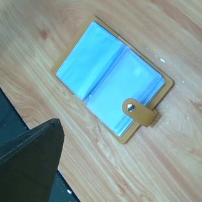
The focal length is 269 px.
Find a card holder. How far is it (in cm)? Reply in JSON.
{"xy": [111, 79], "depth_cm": 35.1}
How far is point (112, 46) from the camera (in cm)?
35.5
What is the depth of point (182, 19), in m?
0.336
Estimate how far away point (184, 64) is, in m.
0.328
